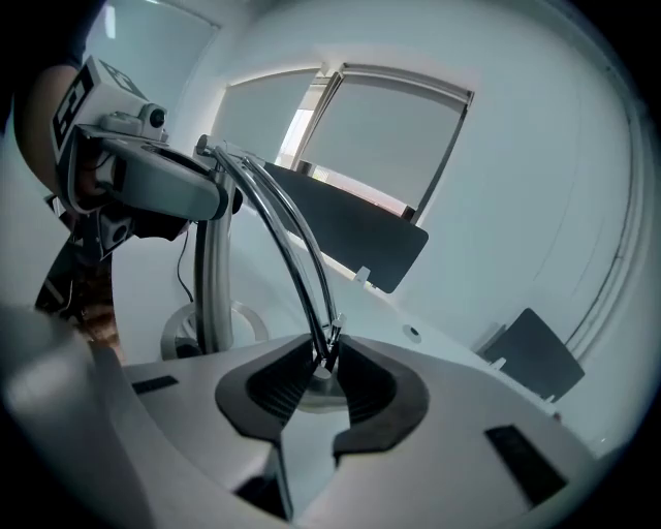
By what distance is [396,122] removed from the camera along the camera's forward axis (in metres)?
0.57

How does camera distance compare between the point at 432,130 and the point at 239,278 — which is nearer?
the point at 239,278

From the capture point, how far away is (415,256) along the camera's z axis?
0.44 meters

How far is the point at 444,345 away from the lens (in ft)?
1.36

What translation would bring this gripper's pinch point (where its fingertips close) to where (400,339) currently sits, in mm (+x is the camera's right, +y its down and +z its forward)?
(198, 157, 268)

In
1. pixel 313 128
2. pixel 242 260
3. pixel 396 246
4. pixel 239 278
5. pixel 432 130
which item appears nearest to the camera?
pixel 239 278

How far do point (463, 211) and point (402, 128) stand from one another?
0.50 meters

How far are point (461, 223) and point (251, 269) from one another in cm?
66.4

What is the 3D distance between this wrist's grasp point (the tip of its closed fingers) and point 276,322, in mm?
211

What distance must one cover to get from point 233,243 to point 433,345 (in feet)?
2.30

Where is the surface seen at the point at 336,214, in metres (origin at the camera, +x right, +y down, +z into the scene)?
(0.024, -0.161, 0.521)

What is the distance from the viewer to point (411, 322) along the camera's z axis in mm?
462

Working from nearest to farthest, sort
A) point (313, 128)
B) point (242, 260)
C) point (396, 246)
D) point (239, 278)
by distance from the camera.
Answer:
point (239, 278) < point (242, 260) < point (396, 246) < point (313, 128)

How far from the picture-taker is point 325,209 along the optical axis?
1.749ft

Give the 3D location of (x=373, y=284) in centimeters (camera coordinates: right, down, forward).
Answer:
(15.1, 8.0, 52.1)

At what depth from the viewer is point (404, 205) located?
0.73 metres

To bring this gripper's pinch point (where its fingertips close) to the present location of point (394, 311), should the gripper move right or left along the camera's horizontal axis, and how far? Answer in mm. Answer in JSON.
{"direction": "right", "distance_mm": 224}

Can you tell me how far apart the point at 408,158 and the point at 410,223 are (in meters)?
0.43

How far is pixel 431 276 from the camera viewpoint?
19.60 inches

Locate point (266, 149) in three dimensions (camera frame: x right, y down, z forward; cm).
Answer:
(-40.8, -73.6, 85.6)

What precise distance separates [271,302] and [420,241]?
17.08 inches

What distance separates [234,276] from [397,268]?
18.12 inches

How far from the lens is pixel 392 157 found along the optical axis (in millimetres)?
629

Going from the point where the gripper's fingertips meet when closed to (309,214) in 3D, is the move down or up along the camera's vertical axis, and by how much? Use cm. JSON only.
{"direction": "up", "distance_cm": 22.9}

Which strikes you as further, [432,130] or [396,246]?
[432,130]

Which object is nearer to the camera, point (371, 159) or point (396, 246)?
point (396, 246)

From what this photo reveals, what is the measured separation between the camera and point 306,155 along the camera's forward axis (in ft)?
2.64
